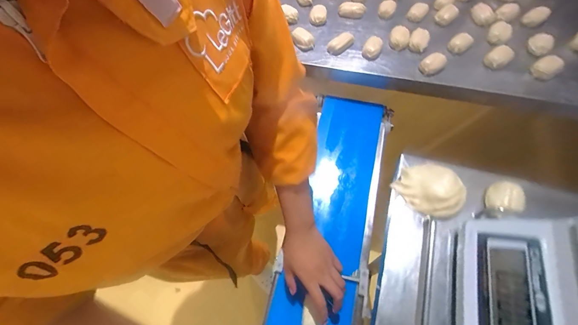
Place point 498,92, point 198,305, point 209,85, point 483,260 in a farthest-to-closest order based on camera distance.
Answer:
1. point 198,305
2. point 498,92
3. point 483,260
4. point 209,85

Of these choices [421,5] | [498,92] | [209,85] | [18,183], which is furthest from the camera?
[421,5]

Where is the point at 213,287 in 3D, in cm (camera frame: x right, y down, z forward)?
(-36.8, 60.6, 129.7)

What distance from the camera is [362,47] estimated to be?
68.3cm

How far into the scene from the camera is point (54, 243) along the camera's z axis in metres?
0.174

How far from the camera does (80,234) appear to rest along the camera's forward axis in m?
0.180

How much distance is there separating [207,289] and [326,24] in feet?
4.052

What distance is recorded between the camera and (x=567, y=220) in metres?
0.277

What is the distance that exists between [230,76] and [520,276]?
361 millimetres

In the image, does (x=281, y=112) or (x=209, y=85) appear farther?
(x=281, y=112)

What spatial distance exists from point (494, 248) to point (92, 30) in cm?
41.8

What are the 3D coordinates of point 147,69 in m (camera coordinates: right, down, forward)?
(-0.091, -0.060, 0.172)

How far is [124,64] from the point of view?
16.2cm

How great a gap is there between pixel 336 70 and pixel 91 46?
0.598 m

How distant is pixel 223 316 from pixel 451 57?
4.301ft

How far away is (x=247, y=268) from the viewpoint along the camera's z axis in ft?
2.674

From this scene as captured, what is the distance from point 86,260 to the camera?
0.193 m

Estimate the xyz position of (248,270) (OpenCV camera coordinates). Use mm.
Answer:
(-124, 329, 817)

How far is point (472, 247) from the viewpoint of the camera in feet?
1.078

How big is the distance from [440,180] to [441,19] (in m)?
0.563

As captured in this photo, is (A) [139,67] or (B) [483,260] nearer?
(A) [139,67]

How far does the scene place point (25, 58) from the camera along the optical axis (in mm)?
136

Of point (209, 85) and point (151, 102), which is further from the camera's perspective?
point (209, 85)
